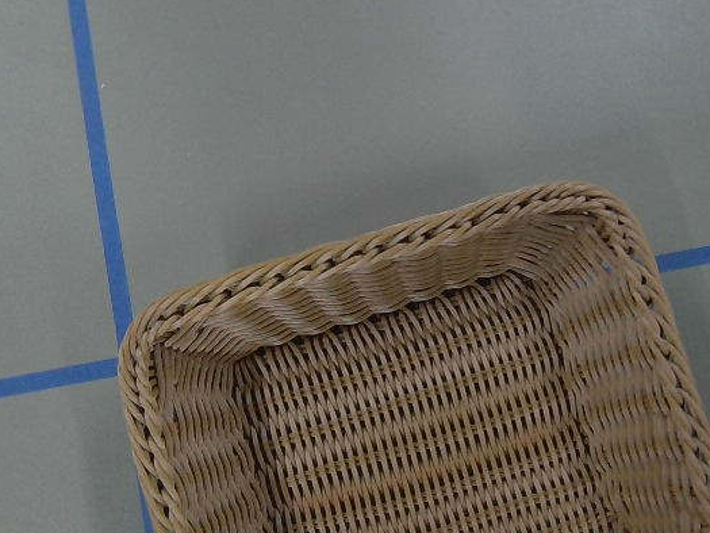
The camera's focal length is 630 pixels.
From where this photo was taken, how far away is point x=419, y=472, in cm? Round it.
33
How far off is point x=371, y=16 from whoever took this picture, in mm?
375
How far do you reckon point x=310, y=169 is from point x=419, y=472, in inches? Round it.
7
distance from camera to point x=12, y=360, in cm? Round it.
35
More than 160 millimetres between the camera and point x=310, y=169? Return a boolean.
True
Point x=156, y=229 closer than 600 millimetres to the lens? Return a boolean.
True
